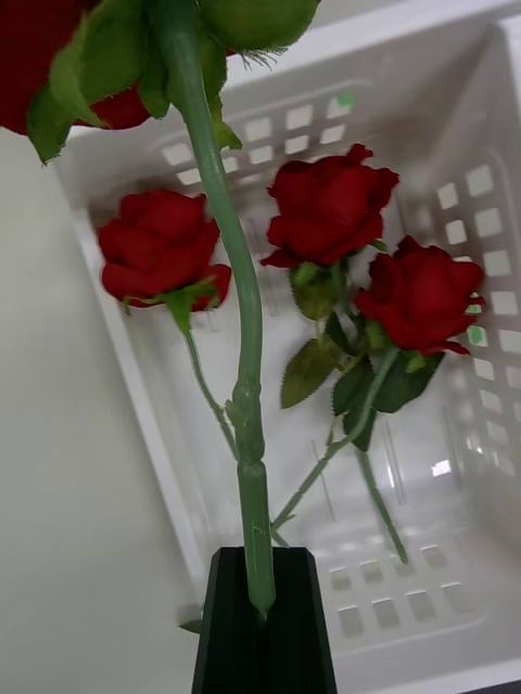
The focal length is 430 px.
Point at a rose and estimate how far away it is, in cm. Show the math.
Location: (151, 244)
Opposite edges: (102, 251), (213, 245)
Apparent span = √((213 - 102)² + (251 - 245)²) = 111 px
Physical span ≈ 7.1 cm
Depth = focal length × physical span / apparent span = 430 × 7.1 / 111 = 27.5 cm
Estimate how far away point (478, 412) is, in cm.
32.2
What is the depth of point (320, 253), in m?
0.26
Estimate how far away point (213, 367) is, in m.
0.33
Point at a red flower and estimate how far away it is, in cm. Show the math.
Location: (418, 297)
Opposite edges: (371, 277), (474, 321)
Apparent span = √((474 - 371)² + (321 - 277)²) = 112 px
Physical span ≈ 6.7 cm
Depth = focal length × physical span / apparent span = 430 × 6.7 / 112 = 25.7 cm
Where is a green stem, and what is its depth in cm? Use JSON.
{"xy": [390, 358], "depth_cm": 28.0}
